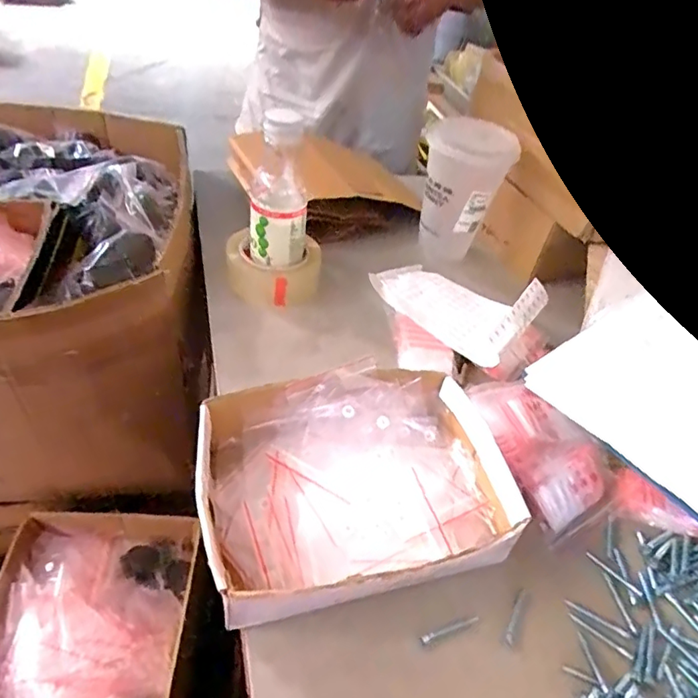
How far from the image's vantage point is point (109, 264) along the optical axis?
0.60 meters

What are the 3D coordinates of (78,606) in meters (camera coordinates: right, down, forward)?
(-0.349, 0.332, 0.692)

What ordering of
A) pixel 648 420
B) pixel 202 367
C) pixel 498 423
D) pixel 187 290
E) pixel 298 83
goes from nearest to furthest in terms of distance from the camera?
pixel 648 420, pixel 498 423, pixel 187 290, pixel 202 367, pixel 298 83

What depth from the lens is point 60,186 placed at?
636 millimetres

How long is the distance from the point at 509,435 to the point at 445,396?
0.07m

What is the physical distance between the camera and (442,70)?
147.2 cm

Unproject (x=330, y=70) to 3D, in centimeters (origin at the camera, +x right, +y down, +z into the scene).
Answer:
(-3.5, -52.3, 100.7)

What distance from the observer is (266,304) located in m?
0.63

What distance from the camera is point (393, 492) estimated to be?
1.452ft

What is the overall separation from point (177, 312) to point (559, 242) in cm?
47.5

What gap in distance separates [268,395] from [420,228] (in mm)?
407

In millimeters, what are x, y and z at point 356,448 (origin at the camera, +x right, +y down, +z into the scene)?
(7, 88, 474)

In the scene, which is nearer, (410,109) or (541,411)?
(541,411)

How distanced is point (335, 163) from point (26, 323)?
27.91 inches

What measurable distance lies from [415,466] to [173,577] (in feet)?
1.51

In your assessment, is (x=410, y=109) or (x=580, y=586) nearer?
(x=580, y=586)

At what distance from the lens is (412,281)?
67.8 cm

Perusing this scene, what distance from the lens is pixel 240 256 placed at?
63.5 centimetres

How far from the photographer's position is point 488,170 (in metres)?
0.67

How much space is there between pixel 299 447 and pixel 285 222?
26.4 cm

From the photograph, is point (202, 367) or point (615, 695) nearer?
point (615, 695)

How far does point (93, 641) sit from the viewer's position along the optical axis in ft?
2.20

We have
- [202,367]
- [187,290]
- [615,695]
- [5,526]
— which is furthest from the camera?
[5,526]
